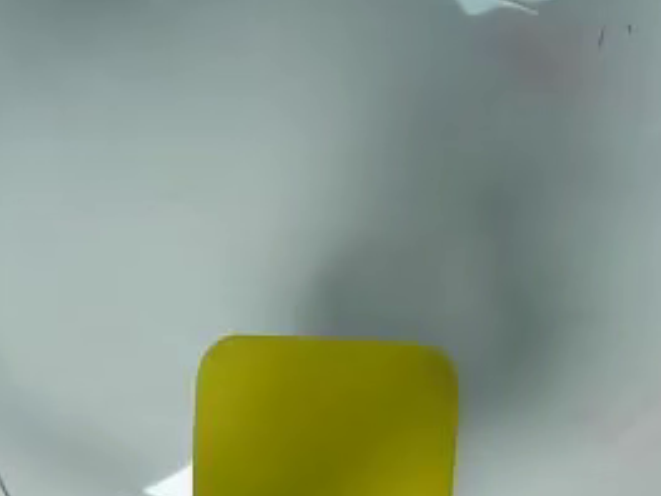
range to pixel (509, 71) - 21 cm
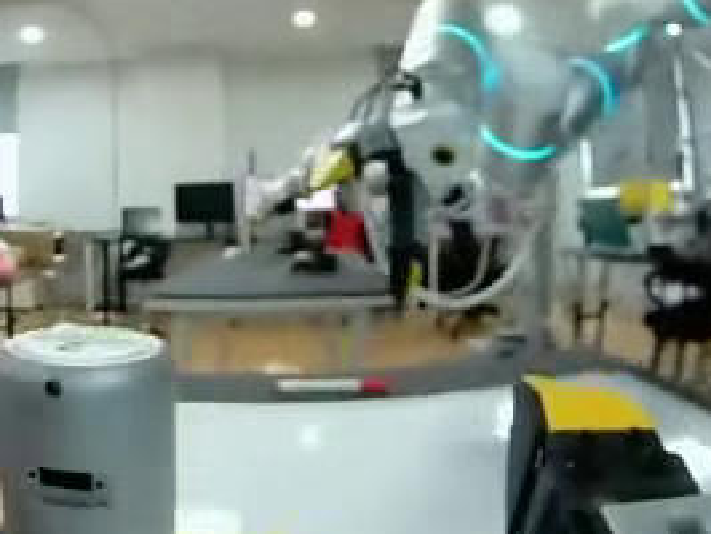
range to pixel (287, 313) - 157 cm
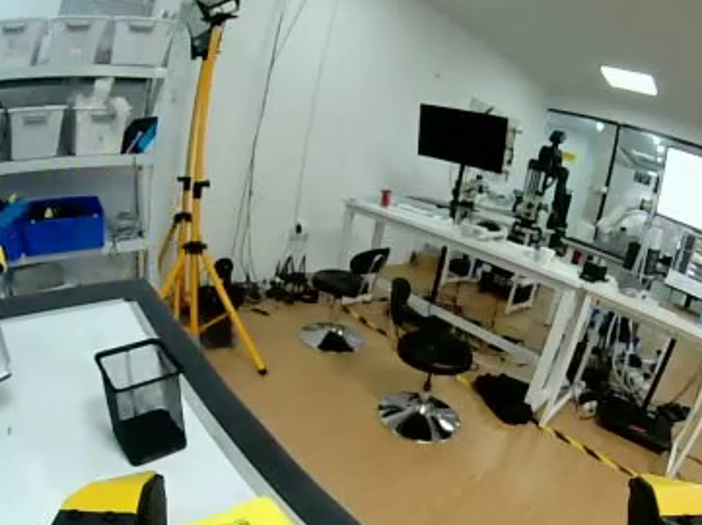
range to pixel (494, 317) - 309 cm
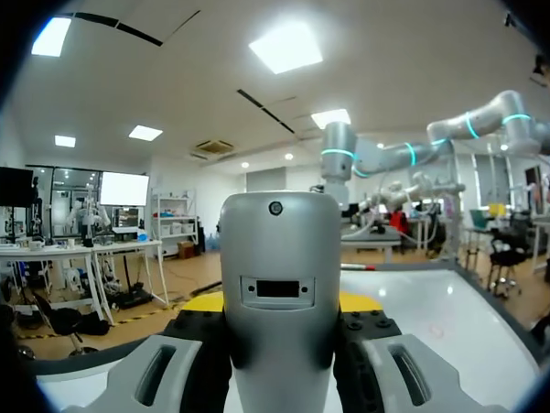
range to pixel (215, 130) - 343 cm
